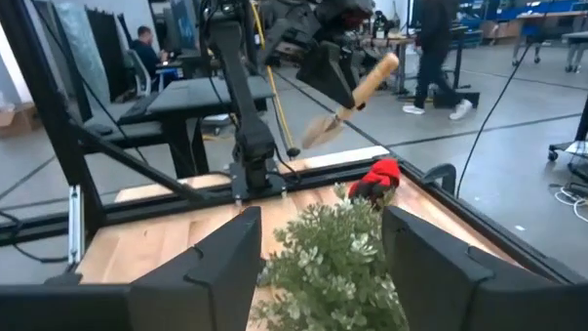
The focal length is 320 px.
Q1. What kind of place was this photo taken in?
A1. An indoor robotics lab or workshop

Q2. Estimate the camera's range to the metal blade tilted downward at (x=322, y=131). I need it in m. A rough figure will do.
A2. approx. 0.4 meters

Q3. Depth-wise, which is further back, the spot at (x=530, y=95) or the spot at (x=579, y=212)?
A3. the spot at (x=530, y=95)

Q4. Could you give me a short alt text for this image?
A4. A robot arm holds a small wooden-handled trowel above a wooden table with a leafy plant on it.

Q5. Let me know whether the spot at (x=230, y=249) is farther from the camera than 0.1 meters. (Y/N)
A5. N

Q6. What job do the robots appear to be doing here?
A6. They seem to be doing a gardening-style task, with one arm holding a hand trowel near a leafy plant.

Q7. Guess how far the spot at (x=575, y=250) is from the lens. I need it in m. A rough figure will do.
A7. approx. 1.7 meters

